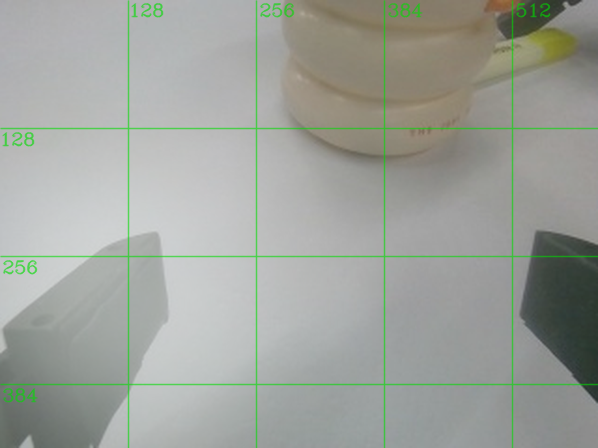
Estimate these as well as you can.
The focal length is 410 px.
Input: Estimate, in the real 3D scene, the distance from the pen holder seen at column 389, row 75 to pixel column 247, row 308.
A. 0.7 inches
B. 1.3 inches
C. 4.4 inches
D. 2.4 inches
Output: C
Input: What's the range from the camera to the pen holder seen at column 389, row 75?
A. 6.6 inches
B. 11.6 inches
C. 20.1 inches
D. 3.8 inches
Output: A
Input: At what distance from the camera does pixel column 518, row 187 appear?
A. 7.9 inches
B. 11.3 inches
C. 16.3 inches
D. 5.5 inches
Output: A
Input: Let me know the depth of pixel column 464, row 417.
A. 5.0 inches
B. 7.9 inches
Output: A
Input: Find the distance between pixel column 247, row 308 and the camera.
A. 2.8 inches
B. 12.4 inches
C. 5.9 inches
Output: C
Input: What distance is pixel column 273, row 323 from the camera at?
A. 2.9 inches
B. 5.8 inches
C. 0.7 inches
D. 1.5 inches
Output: B
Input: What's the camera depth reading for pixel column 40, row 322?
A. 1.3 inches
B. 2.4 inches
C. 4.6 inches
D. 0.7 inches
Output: B
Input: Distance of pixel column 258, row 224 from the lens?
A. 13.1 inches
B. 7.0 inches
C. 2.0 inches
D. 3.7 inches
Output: B
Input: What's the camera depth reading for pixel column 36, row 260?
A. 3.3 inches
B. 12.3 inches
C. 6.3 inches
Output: C
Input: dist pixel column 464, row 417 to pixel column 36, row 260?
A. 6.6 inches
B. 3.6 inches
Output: A
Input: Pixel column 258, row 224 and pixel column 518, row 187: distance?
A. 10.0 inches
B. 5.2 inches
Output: B
